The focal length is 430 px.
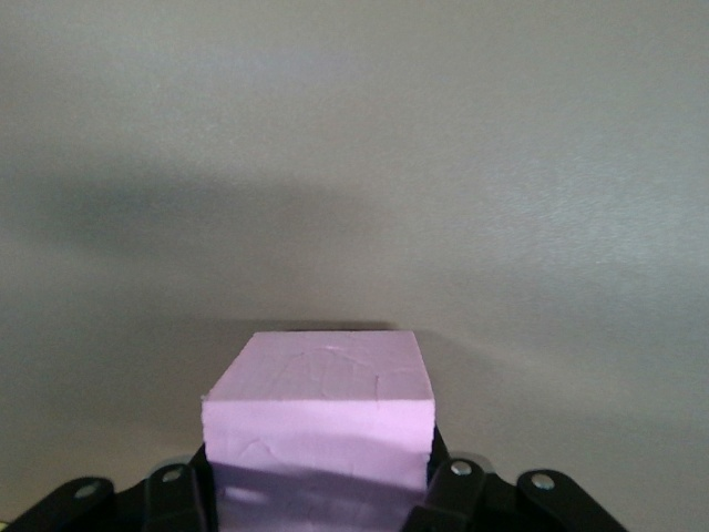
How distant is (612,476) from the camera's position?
18.9cm

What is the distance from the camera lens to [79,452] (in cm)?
20.3

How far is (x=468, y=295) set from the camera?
0.183 meters

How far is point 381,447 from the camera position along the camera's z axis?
0.114m

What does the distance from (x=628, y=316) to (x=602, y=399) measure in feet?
0.125

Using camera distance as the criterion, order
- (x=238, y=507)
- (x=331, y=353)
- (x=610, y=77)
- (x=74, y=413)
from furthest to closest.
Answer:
(x=74, y=413) > (x=610, y=77) > (x=331, y=353) > (x=238, y=507)

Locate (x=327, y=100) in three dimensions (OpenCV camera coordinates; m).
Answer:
(-0.012, -0.069, 0.175)

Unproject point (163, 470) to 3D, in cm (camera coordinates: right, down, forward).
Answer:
(-5.3, 5.5, 11.6)

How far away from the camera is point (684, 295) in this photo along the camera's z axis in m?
0.178

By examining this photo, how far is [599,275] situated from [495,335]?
5.0cm

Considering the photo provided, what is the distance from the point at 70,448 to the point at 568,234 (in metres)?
0.248

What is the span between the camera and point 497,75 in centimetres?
17.0

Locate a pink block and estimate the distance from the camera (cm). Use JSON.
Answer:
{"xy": [319, 411], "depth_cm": 11.2}

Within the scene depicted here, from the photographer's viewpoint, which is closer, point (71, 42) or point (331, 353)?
point (331, 353)

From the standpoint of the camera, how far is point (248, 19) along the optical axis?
173 mm

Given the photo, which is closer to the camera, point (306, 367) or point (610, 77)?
point (306, 367)

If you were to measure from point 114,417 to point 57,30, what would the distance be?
0.171m

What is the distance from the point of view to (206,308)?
19.0 centimetres
